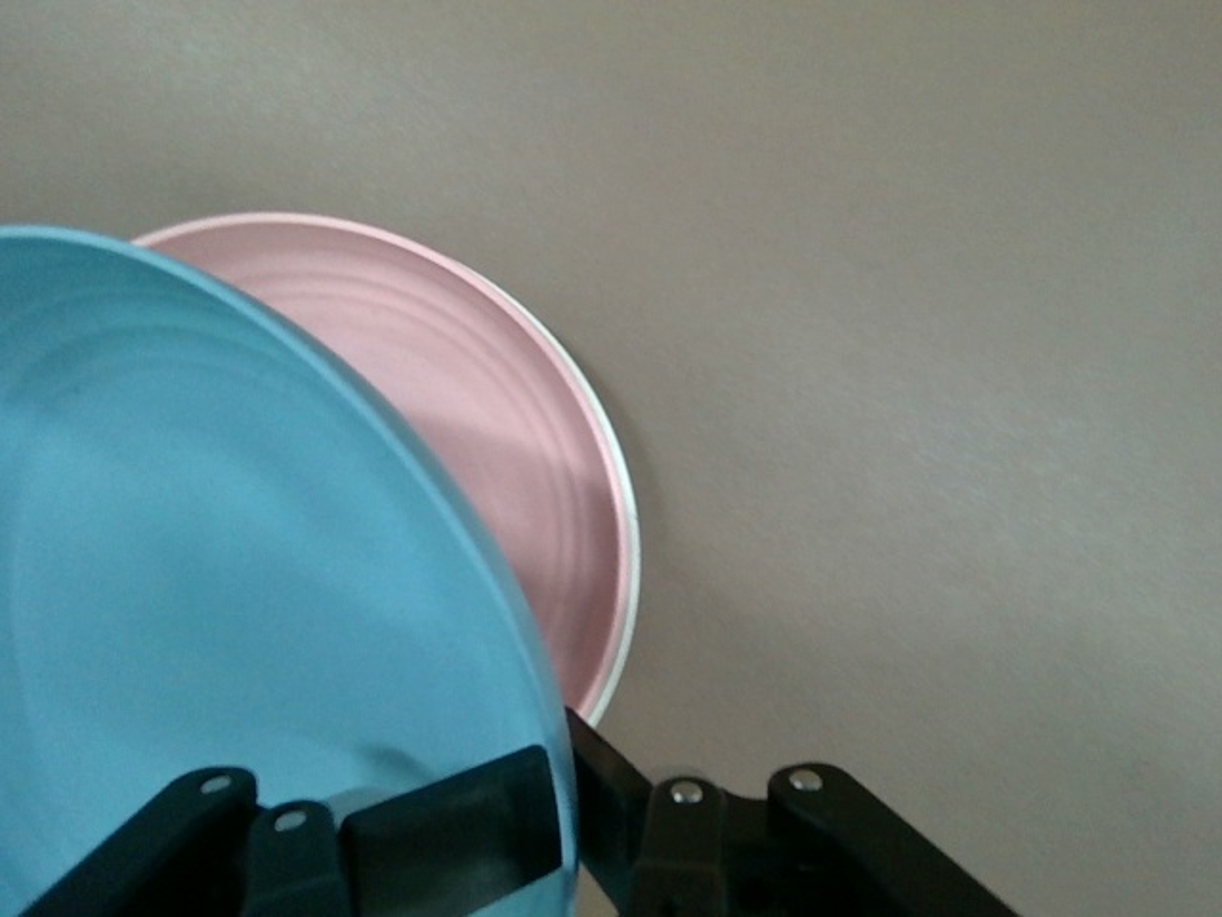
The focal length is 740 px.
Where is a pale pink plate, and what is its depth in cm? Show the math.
Location: (443, 342)
Endpoints: (274, 214), (636, 602)
Apparent size = sqrt((636 - 274)^2 + (602 - 214)^2) = 531 px
True size ≈ 15.5 cm
Distance from the camera = focal length * true size / apparent size = 740 * 15.5 / 531 = 21.6 cm
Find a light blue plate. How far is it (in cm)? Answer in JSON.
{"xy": [252, 581], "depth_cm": 15.3}
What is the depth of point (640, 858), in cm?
9.2
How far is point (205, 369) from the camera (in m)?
0.142
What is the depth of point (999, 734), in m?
0.242
